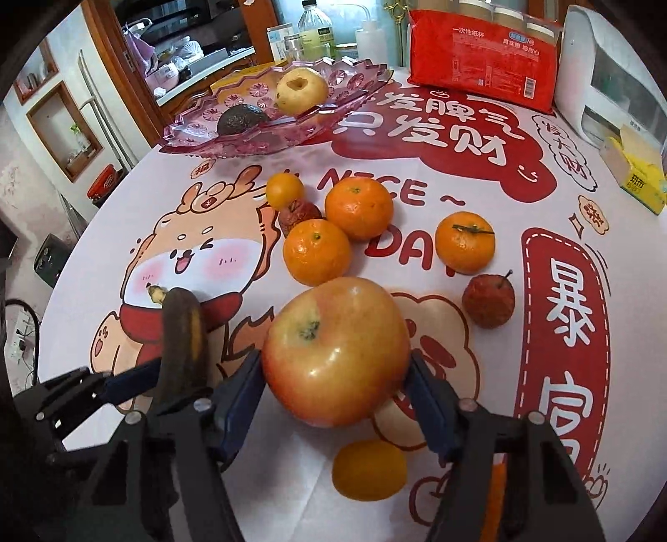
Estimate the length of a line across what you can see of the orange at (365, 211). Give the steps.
Actual span ≈ 4.4 cm
Opposite edges: (334, 185), (386, 228)
Span in the image = √((386 − 334)² + (228 − 185)²) = 67 px
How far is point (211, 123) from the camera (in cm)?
26.8
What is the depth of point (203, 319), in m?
0.15
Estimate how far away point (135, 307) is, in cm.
18.3
